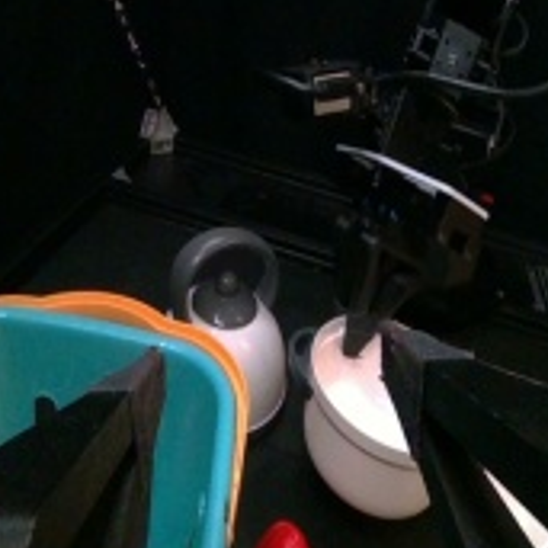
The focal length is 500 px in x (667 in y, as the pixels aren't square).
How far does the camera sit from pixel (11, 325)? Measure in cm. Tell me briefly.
Roughly 28.0 centimeters from the viewpoint.
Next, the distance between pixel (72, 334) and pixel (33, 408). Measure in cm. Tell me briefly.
About 4.6 centimeters apart.
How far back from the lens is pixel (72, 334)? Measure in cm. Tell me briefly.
Maybe 28.4 centimeters.
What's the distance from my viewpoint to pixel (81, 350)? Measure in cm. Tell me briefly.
About 28.6 centimeters from the camera.
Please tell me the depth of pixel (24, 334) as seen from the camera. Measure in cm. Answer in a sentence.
The depth is 28.2 centimeters.
